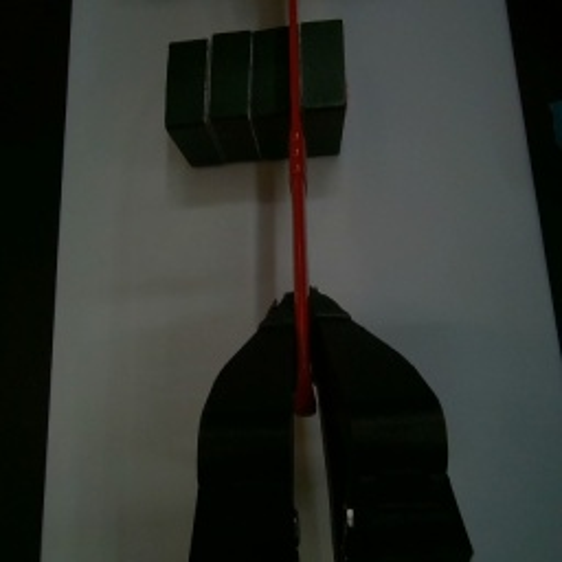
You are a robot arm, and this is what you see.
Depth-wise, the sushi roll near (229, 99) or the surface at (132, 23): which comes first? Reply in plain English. The sushi roll near (229, 99).
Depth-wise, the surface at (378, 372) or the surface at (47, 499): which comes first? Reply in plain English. The surface at (378, 372).
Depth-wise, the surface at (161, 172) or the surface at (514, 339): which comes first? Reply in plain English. The surface at (514, 339).
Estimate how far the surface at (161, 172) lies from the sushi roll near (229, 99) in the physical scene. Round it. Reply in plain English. Just about 6 cm.
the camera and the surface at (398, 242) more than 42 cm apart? no
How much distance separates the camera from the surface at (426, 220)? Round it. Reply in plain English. Roughly 17 cm.
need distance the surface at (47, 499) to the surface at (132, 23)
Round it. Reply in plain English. roughly 21 cm
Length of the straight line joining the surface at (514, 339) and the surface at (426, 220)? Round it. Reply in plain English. It's about 6 cm.
